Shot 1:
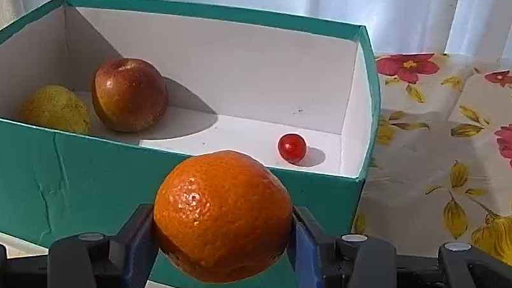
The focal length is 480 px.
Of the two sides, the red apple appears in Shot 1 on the left.
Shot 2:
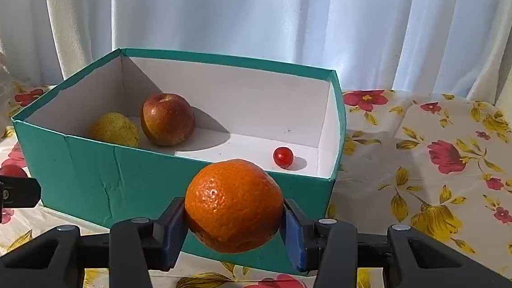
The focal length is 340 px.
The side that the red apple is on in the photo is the left.
